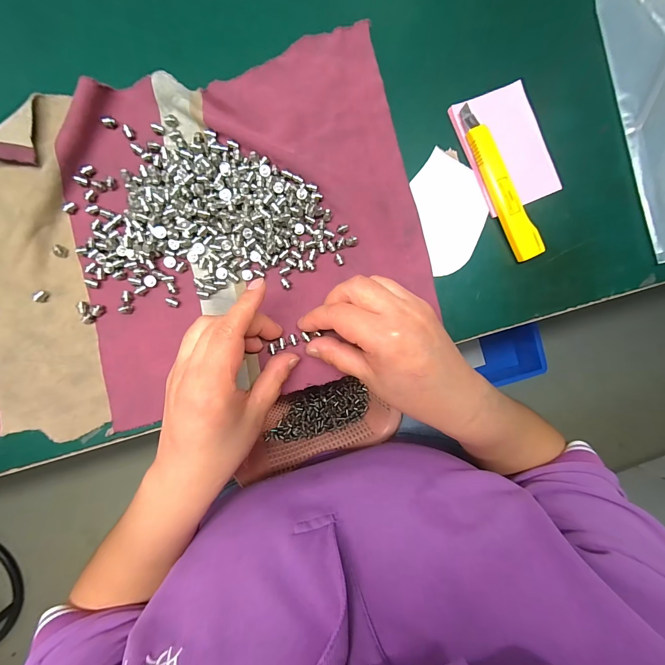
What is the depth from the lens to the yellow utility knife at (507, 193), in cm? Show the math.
Edges: (462, 107), (534, 258)
Real size parallel to the image plane ≈ 13.4 cm
Size in the image = √((534 − 462)² + (258 − 107)²) = 167 px
Focal length ≈ 320 px
Distance = focal length × real size ÷ size in the image = 320 × 13.4 ÷ 167 = 25.7 cm
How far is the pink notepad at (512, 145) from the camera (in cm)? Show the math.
Edges: (483, 94), (526, 204)
Real size parallel to the image plane ≈ 9.9 cm
Size in the image = √((526 − 483)² + (204 − 94)²) = 118 px
Distance = focal length × real size ÷ size in the image = 320 × 9.9 ÷ 118 = 26.8 cm
